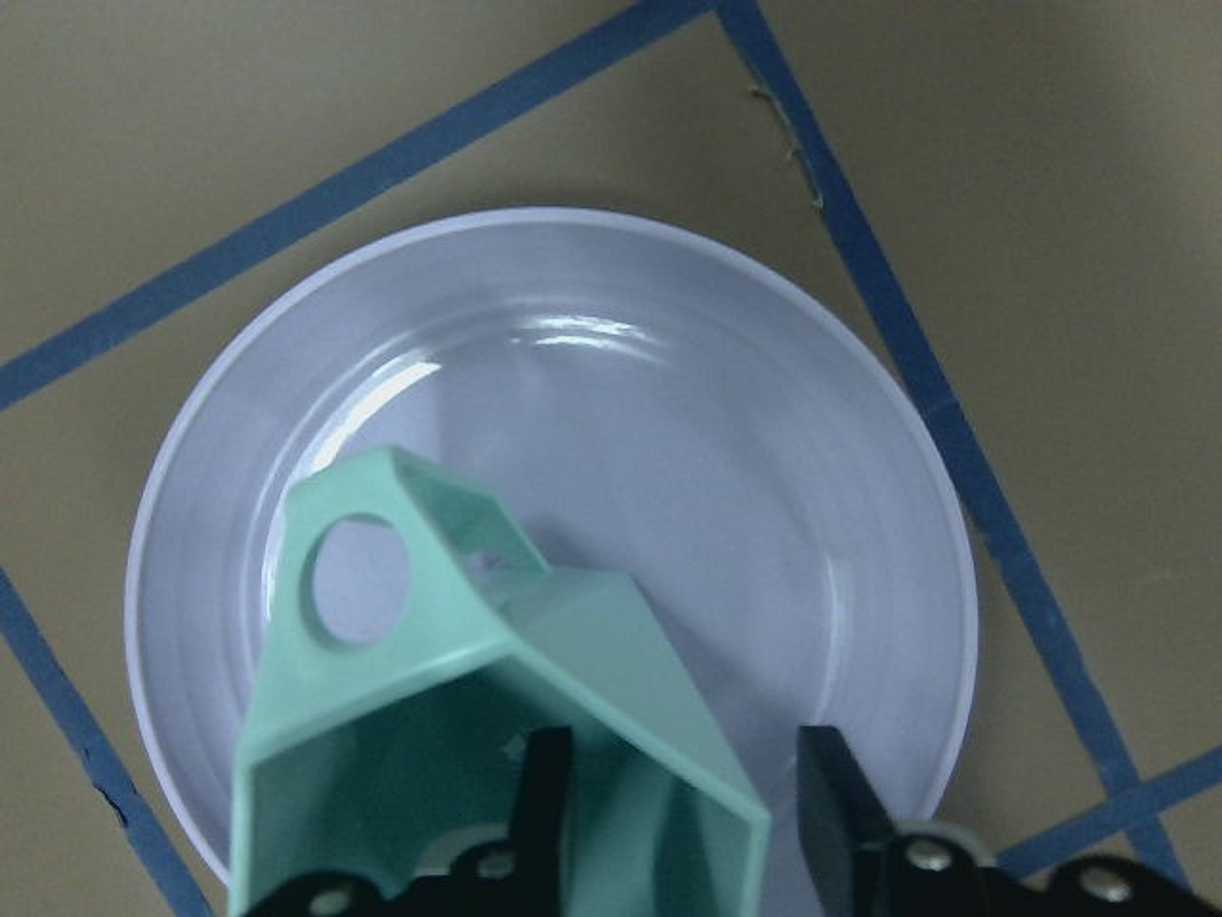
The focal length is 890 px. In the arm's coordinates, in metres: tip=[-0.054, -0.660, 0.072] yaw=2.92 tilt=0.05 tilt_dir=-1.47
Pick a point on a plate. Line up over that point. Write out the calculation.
Plate: pixel (680, 425)
Where the gripper would land: (684, 779)
Offset right in the picture ≈ 0.004 m
Offset up in the picture ≈ 0.062 m
Picture right, in the arm's axes = (cos(yaw), sin(yaw)) = (cos(2.92), sin(2.92)) = (-0.976, 0.220)
Picture up, in the arm's axes = (-sin(yaw), cos(yaw)) = (-0.220, -0.976)
Move = offset right * picture right + offset up * picture up = 0.004 * (-0.976, 0.220) + 0.062 * (-0.220, -0.976) = (-0.018, -0.060) m
New position = tip + move = (-0.054, -0.660) + (-0.018, -0.060) = (-0.072, -0.720) m
Length of the move = sqrt((-0.018)^2 + (-0.060)^2) = 0.063 m
Lined up before the move (within 0.02 m)? 0.063 >= 0.02, so no
